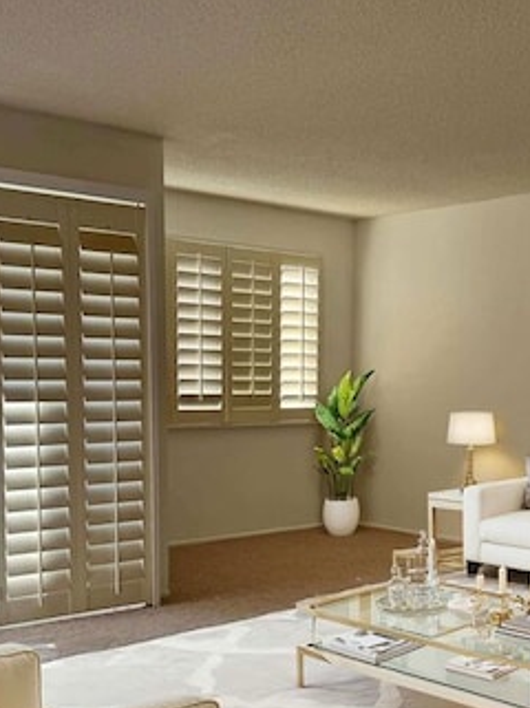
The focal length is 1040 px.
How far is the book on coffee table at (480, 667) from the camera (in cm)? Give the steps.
Edge pixels: (450, 660), (508, 675)
Actual size ≈ 22.4 cm
Size in pixels = √((508 − 450)² + (675 − 660)²) = 60 px
Depth = focal length × actual size ÷ size in pixels = 1040 × 22.4 ÷ 60 = 388.3 cm
